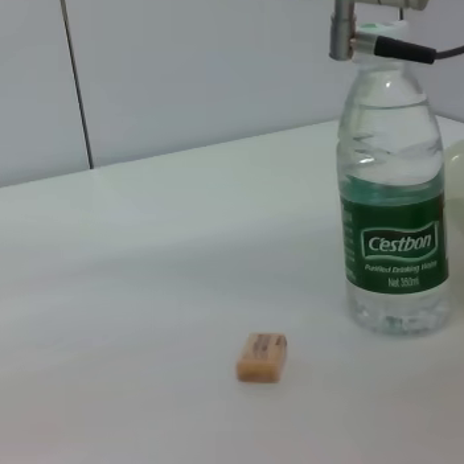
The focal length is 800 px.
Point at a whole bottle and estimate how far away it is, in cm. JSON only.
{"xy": [391, 206], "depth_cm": 44.5}
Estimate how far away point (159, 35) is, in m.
0.895
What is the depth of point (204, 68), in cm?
92.2
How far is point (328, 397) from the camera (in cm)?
41.6
